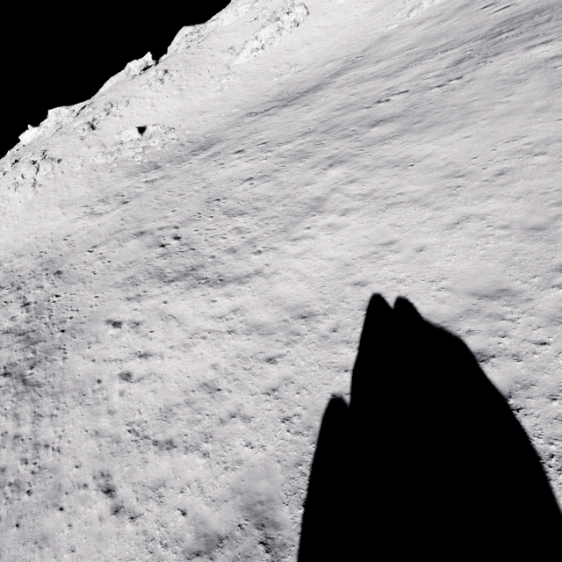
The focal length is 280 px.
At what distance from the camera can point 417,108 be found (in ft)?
51.4

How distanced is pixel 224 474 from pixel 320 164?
15.4m

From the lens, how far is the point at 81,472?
9.21 m

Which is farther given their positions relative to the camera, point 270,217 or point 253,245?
point 270,217

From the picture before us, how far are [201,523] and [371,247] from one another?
33.1 feet

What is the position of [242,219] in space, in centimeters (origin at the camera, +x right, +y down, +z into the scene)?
(-217, -346, 1595)

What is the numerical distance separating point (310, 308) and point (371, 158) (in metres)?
9.24

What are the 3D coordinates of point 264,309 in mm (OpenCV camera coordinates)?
(-651, 1143, 11258)

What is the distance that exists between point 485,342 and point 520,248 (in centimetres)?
329

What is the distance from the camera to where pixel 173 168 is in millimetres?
26922

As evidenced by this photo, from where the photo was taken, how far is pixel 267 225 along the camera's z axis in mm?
14750

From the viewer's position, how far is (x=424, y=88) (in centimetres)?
1688

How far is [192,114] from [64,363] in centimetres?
3333

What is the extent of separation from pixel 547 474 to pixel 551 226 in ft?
21.8

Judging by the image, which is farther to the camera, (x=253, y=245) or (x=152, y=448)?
(x=253, y=245)

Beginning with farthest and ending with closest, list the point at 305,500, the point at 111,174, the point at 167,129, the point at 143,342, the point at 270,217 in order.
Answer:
the point at 167,129
the point at 111,174
the point at 270,217
the point at 143,342
the point at 305,500

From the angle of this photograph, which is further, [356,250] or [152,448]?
[356,250]

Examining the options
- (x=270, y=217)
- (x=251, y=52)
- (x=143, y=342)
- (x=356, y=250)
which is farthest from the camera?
(x=251, y=52)

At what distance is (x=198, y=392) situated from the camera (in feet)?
32.1

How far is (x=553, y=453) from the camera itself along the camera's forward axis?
5316 millimetres

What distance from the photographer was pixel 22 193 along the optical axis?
114ft

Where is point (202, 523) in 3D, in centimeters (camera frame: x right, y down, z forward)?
(-197, 609, 705)

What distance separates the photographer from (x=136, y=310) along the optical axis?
552 inches
